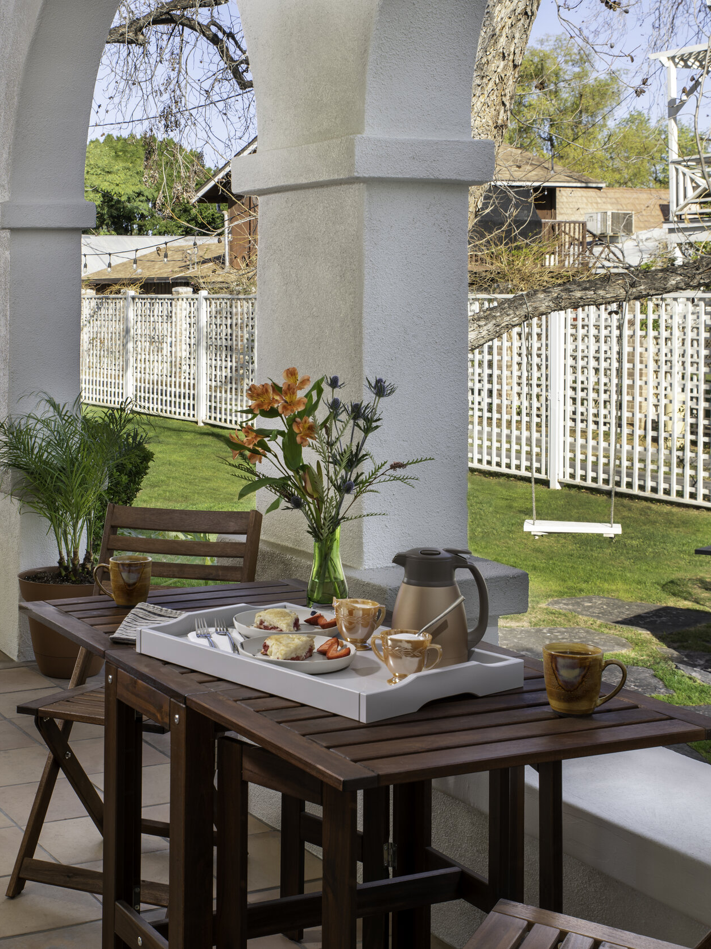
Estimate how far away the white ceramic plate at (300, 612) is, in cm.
239.4
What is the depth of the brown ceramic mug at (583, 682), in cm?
197.2
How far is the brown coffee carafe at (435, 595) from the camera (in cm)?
217.4
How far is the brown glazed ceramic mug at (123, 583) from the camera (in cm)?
275.2
